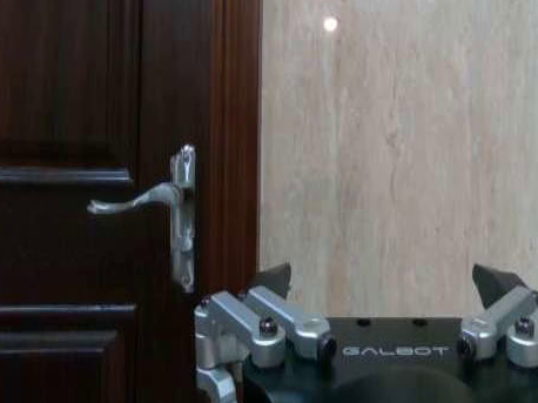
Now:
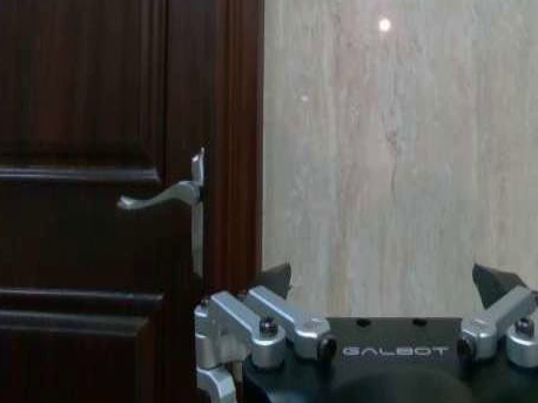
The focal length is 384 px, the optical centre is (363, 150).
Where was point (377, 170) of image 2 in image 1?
[377, 171]
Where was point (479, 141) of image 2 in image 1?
[472, 144]
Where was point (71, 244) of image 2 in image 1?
[22, 255]
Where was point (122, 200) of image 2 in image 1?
[93, 204]
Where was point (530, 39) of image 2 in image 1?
[517, 50]
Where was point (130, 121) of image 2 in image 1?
[98, 118]
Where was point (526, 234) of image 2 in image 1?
[513, 229]
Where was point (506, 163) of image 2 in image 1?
[496, 165]
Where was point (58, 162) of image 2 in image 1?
[5, 163]
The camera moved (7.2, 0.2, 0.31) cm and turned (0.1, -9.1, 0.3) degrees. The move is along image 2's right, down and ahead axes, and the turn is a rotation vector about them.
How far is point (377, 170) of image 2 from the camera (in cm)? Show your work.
Same point in image 1: (377, 171)
Lens distortion: small
With the camera's turn undone = (377, 171) rotated by (-0.1, 9.1, -0.3) degrees = (439, 172)
Parallax in x = 439 - 377 = 62 px
Pixels from centre = 439 - 363 = 76 px
Depth = (focal length * move right - pixels from centre * move ahead) / parallax = (384 * 7.2 - 76 * 0.31) / 62 = (2764.8 - 23.56) / 62 = 2741.24 / 62 = 44.2 cm
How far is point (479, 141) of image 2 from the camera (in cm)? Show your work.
Same point in image 1: (472, 144)
Lens distortion: small
With the camera's turn undone = (472, 144) rotated by (-0.1, 9.1, -0.3) degrees = (542, 144)
Parallax in x = 542 - 479 = 63 px
Pixels from centre = 542 - 363 = 179 px
Depth = (focal length * move right - pixels from centre * move ahead) / parallax = (384 * 7.2 - 179 * 0.31) / 63 = (2764.8 - 55.49) / 63 = 2709.31 / 63 = 43.0 cm
